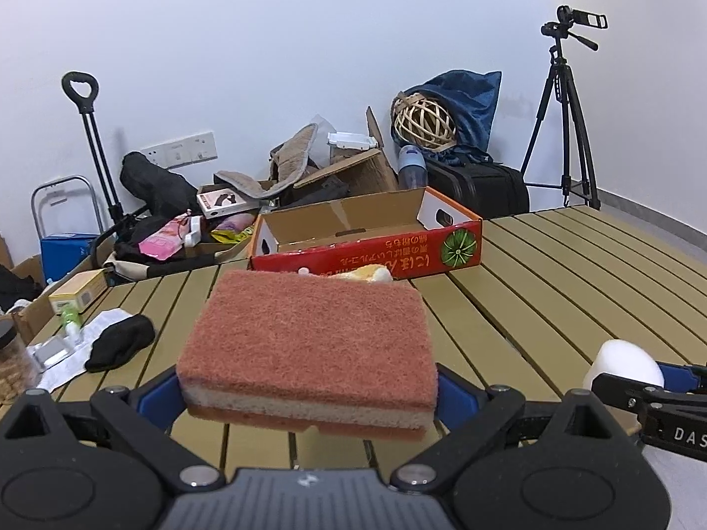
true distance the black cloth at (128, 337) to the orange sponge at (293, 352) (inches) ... 16
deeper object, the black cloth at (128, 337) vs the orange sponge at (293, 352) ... black cloth
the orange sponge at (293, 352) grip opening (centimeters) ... 9
